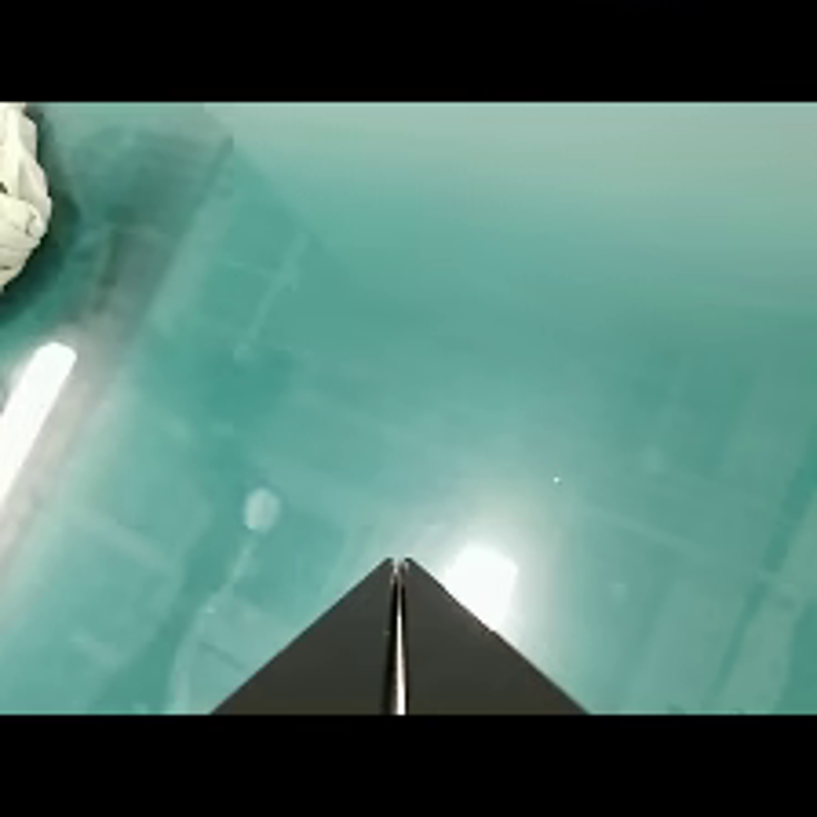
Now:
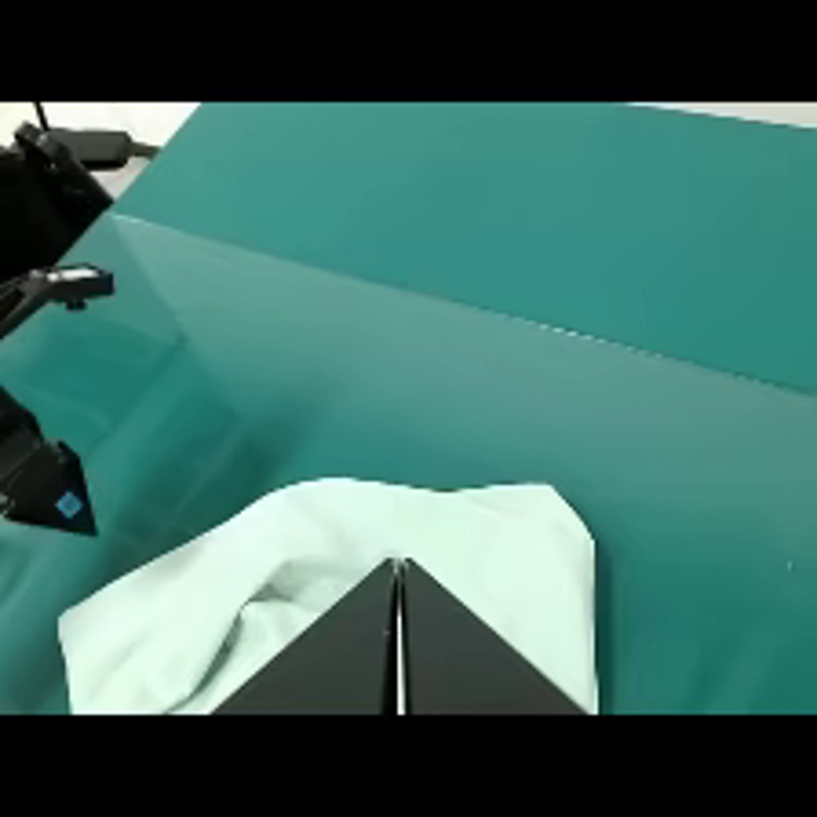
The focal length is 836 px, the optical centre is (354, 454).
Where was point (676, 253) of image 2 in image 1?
out of view
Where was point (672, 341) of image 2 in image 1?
out of view
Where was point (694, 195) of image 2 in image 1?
out of view
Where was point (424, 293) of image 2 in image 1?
out of view
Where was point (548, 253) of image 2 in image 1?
out of view
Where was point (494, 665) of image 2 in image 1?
on the gripper
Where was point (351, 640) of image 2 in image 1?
on the gripper
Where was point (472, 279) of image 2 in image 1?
out of view
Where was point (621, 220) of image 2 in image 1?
out of view
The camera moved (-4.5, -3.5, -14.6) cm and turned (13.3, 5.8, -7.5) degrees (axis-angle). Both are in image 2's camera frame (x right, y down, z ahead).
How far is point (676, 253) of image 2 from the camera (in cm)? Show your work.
Match in image 1: out of view, so can't triangulate
Depth ≈ 71.7 cm
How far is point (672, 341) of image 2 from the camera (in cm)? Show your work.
Match in image 1: out of view, so can't triangulate
Depth ≈ 67.0 cm
